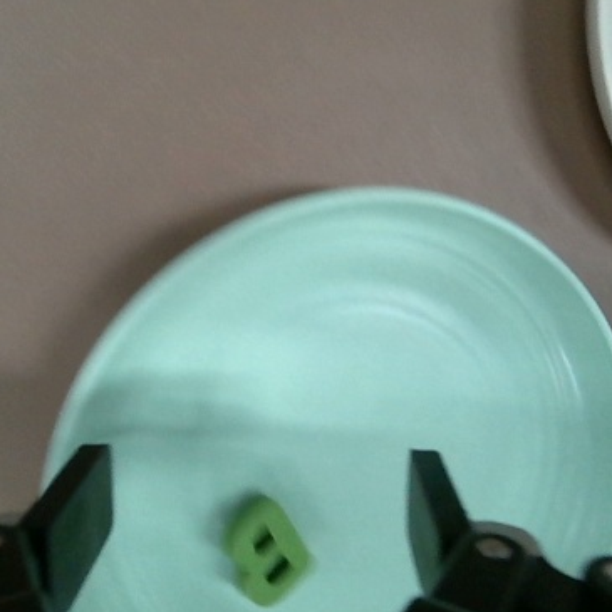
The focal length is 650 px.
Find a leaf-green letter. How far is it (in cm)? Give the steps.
Pixel: (269, 550)
Opposite edges: (244, 510), (286, 594)
Size in pixels = sqrt((286 - 244)^2 + (594 - 510)^2) = 94 px
Physical size ≈ 3.2 cm
Depth = focal length * physical size / size in pixels = 650 * 3.2 / 94 = 22.1 cm
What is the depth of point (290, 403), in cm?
21.8
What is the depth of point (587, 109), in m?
0.239
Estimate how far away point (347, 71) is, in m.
0.214
